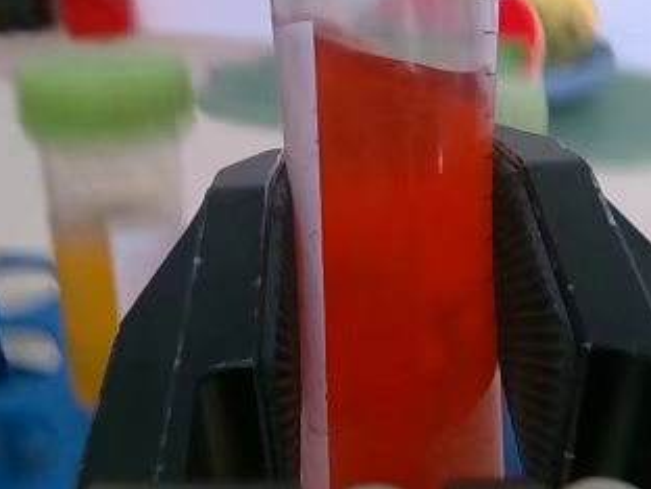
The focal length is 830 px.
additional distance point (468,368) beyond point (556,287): 0.023 metres
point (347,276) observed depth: 0.090 metres
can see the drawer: no
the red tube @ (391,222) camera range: 0.088 metres
